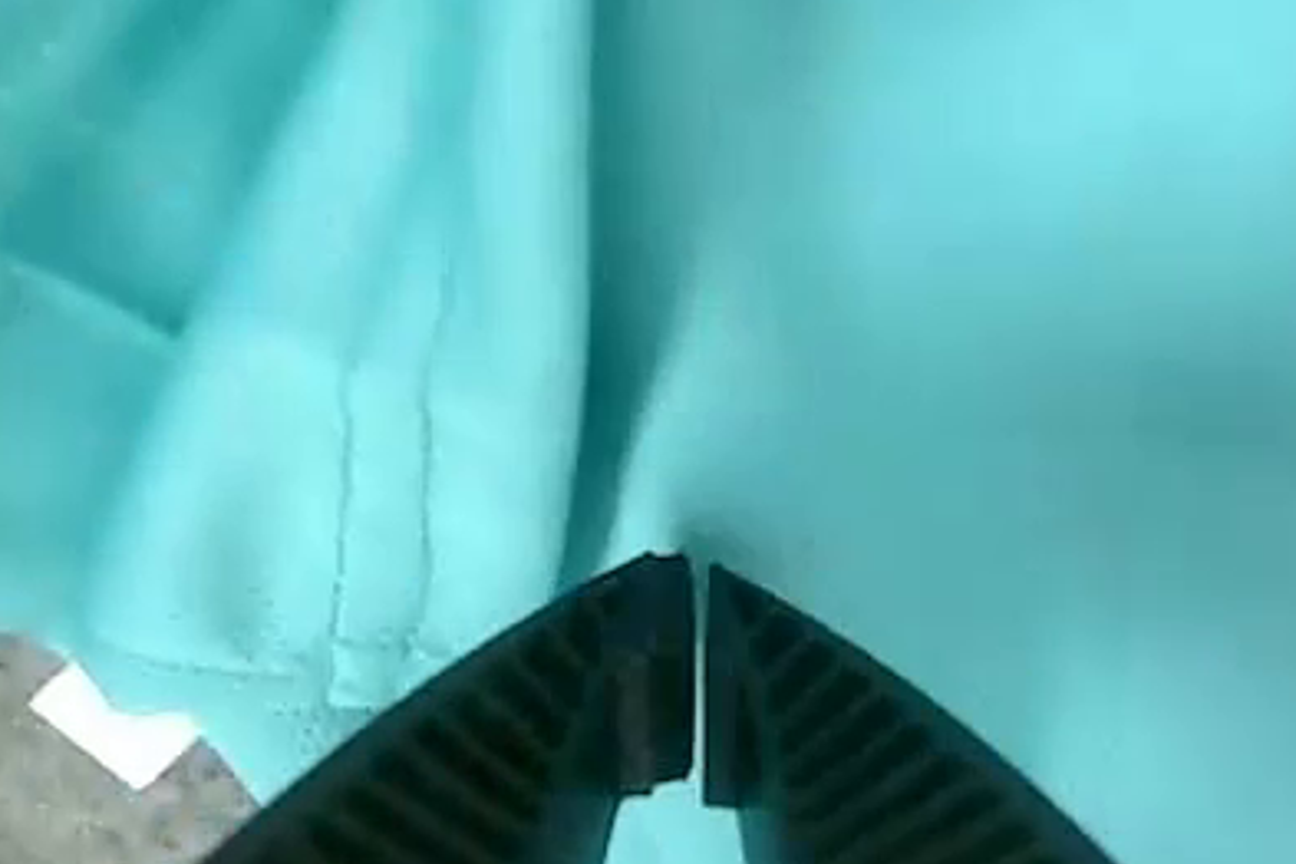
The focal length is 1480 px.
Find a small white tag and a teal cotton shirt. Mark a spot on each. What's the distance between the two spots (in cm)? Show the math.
Small white tag: pixel (136, 746), depth ≈ 17.6 cm
Teal cotton shirt: pixel (852, 87), depth ≈ 13.1 cm
Offset across the image ≈ 10.8 cm
Depth offset = 17.6 − 13.1 = 4.5 cm
Distance = √(offset across the image² + depth offset²) = √(10.8² + 4.5²) = 11.7 cm
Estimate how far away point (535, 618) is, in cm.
11.9
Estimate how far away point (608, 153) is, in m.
0.13
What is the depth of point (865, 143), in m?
0.13
